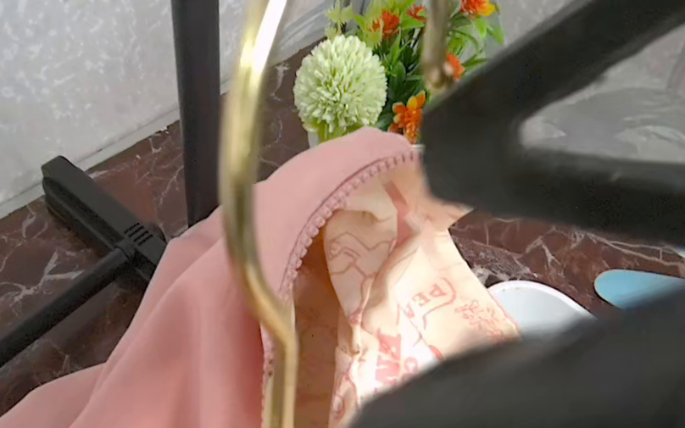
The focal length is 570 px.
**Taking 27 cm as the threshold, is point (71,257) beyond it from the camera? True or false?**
True

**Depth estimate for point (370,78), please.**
42.5 cm

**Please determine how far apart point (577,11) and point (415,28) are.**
37.9 cm

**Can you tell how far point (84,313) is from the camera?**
43.6 cm

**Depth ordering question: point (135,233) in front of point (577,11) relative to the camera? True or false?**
False

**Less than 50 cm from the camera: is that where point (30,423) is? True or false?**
True

